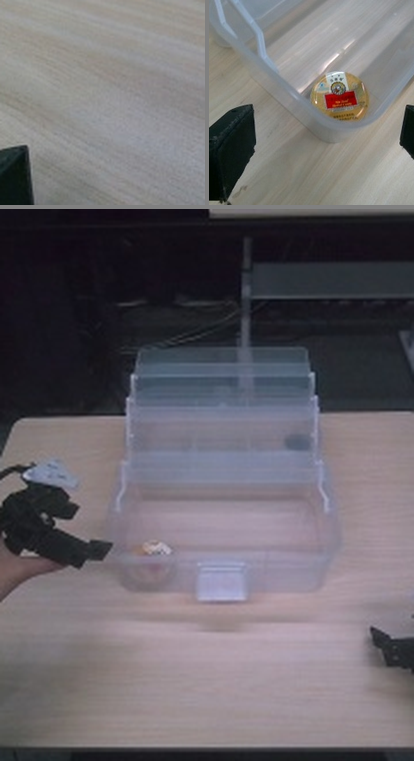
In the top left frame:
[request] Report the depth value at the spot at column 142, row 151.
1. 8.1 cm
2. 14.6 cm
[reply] 2
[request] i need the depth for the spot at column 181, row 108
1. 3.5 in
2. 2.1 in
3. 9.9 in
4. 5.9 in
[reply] 4
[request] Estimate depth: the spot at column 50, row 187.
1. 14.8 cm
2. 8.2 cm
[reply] 1
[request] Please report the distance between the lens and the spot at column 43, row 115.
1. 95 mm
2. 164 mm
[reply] 2
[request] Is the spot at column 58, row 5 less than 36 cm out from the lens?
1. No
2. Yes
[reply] 2
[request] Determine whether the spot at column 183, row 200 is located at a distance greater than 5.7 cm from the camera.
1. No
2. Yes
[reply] 2
